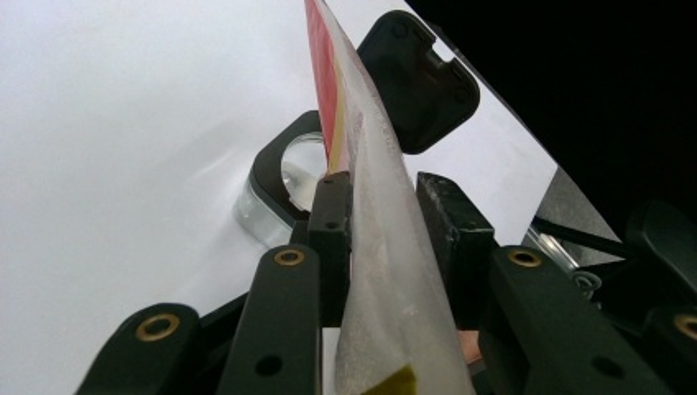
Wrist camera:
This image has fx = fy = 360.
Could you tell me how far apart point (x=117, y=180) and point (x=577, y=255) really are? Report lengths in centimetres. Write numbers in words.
one hundred sixty-three centimetres
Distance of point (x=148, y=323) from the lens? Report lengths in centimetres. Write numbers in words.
six centimetres
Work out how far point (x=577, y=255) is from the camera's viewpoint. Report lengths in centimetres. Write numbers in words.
one hundred forty-four centimetres
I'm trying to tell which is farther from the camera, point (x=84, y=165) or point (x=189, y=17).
point (x=189, y=17)
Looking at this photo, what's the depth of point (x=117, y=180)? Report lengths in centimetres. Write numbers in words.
twenty-five centimetres
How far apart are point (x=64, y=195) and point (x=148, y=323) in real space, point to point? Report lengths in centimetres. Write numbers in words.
twenty-three centimetres
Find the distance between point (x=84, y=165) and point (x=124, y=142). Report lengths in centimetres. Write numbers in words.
three centimetres
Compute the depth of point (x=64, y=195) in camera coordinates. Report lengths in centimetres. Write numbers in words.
twenty-three centimetres
